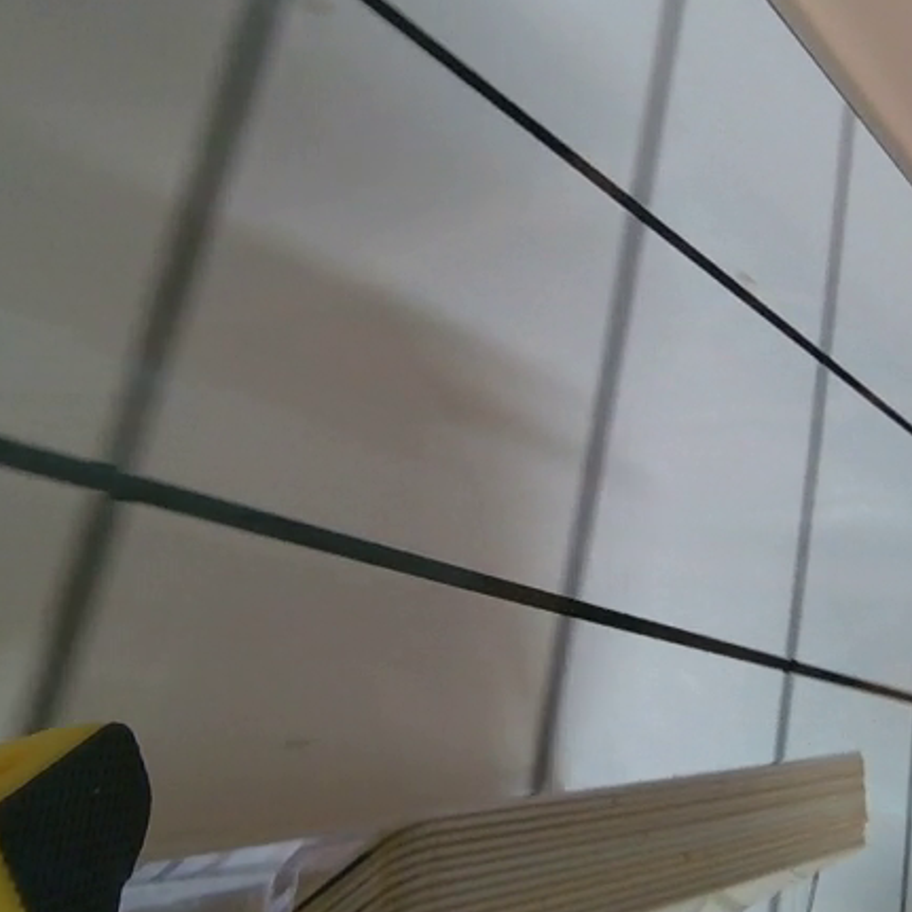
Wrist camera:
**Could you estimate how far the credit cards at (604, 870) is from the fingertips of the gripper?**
1.6 centimetres

